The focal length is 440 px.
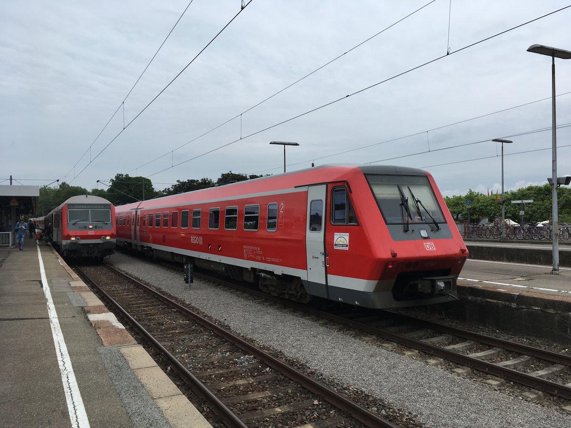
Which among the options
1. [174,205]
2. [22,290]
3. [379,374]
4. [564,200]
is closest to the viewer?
[379,374]

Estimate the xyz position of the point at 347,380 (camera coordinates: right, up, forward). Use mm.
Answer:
(769, -2081, 5453)

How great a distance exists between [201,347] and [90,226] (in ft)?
44.0

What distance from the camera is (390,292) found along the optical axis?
7.23m

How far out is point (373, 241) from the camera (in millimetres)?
6953

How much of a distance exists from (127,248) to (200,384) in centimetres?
2317

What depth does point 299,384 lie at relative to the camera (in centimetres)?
534

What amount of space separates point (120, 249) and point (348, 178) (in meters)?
25.1

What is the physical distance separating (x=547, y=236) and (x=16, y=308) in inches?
1165

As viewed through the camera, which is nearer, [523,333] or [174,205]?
[523,333]

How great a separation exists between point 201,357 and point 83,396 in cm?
224

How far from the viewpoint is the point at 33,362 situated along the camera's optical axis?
5.46 meters

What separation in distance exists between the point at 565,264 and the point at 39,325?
1435 centimetres

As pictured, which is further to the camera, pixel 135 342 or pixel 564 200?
pixel 564 200

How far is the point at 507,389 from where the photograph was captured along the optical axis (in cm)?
528

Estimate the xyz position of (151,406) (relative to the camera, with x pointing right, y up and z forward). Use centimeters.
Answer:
(-131, -188, 427)

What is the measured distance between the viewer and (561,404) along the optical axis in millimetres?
4875

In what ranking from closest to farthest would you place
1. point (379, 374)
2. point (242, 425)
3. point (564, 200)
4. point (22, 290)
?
point (242, 425)
point (379, 374)
point (22, 290)
point (564, 200)

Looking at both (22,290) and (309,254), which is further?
(22,290)

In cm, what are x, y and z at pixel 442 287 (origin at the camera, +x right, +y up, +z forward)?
(257, -120, 714)

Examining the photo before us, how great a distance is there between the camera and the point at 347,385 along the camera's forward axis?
17.4 ft

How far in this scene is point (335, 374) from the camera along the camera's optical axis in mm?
5648

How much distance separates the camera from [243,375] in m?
5.75
